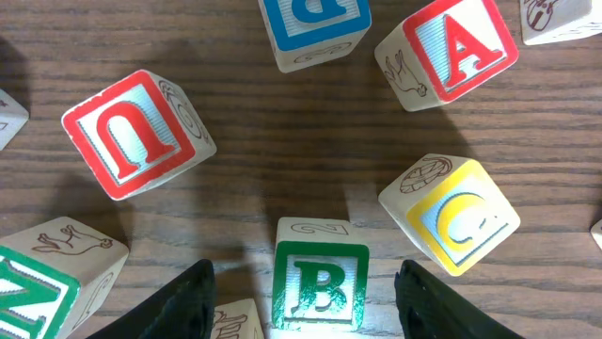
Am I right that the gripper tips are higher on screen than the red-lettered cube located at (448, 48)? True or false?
False.
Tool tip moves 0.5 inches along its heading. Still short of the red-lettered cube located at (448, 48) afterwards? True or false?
True.
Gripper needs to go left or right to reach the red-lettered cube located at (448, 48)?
Right.
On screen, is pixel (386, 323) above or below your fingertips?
Below.
